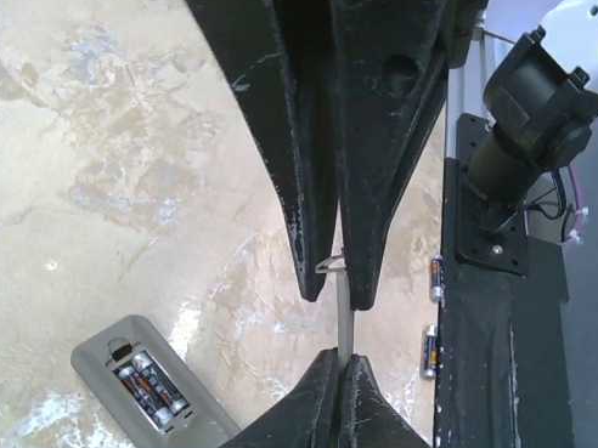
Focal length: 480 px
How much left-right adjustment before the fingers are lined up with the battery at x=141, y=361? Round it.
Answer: 13 cm left
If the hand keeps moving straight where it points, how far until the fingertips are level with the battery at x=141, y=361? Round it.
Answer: 7 cm
